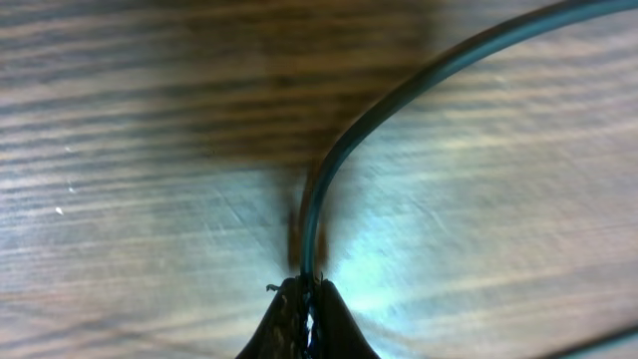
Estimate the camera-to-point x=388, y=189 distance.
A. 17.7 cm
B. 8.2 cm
B.
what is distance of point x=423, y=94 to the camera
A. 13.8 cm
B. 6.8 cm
B.
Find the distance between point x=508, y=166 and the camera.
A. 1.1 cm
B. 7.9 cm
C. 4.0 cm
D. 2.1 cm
B.
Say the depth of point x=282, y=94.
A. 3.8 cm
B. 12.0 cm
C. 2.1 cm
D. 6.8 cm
D.
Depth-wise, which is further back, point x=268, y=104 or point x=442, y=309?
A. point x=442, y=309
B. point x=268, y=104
A.
